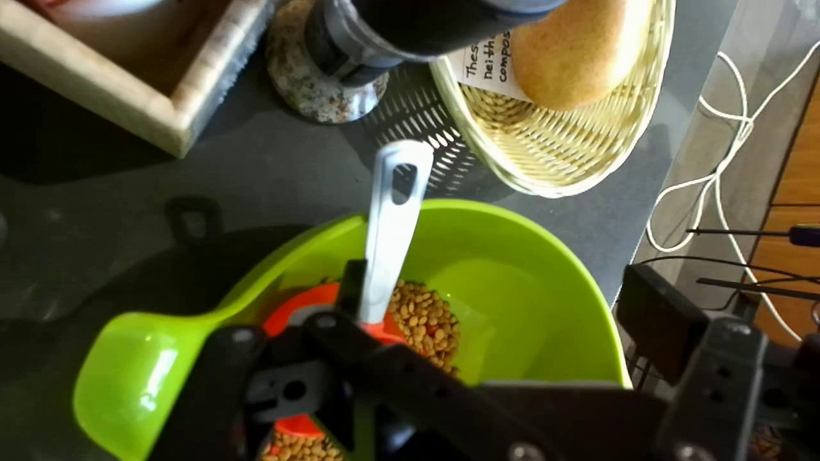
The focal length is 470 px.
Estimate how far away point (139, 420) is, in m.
0.131
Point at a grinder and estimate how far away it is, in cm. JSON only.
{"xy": [326, 70], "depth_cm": 19.1}
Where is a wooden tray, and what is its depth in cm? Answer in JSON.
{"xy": [128, 97], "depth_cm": 12.3}
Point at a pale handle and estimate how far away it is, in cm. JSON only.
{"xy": [397, 223], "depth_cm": 15.0}
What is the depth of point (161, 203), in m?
0.205
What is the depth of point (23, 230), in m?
0.185
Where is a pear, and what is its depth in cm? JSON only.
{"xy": [576, 63], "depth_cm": 22.3}
